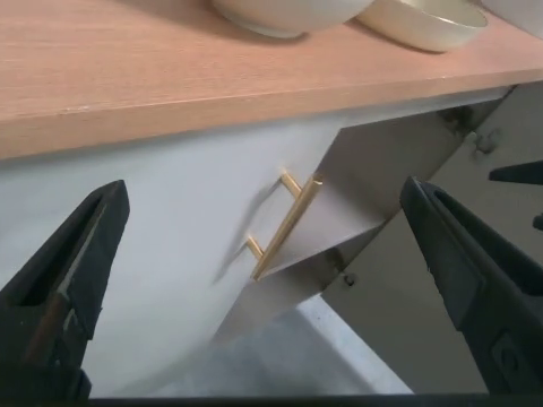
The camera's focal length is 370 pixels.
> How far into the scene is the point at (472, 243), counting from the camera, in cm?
Approximately 9.9cm
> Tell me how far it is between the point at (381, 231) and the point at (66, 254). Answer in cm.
Approximately 72.3cm
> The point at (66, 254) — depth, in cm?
Approximately 9.0cm
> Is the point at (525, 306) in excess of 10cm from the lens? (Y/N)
N
